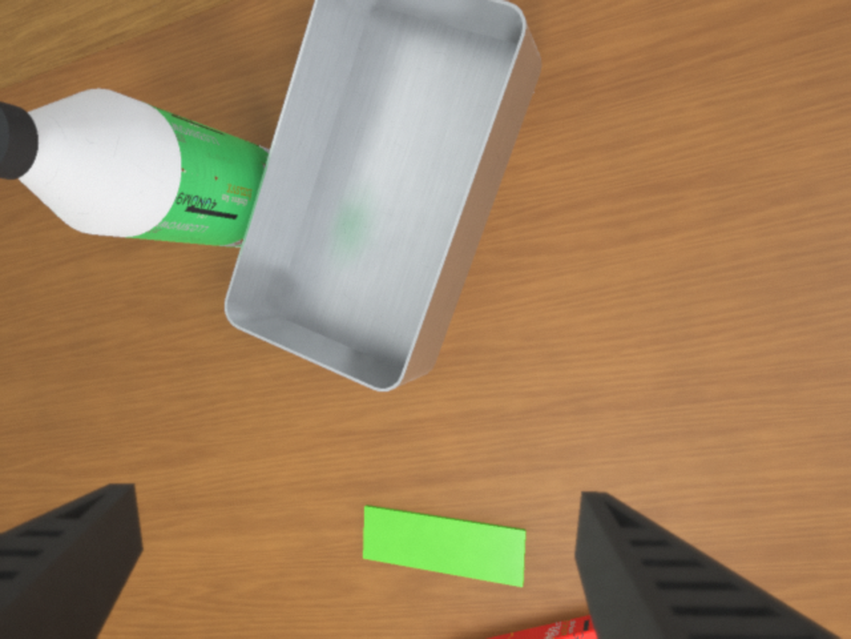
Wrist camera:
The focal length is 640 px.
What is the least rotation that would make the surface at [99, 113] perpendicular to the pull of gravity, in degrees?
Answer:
Around 61°.
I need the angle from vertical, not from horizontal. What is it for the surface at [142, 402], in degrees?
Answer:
Around 90°.
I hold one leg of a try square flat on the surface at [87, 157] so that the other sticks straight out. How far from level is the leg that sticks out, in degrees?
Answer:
Around 29°.
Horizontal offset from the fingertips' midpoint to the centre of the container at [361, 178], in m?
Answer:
Around 0.133 meters.
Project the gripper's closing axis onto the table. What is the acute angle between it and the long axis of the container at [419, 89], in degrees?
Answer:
Around 71°.
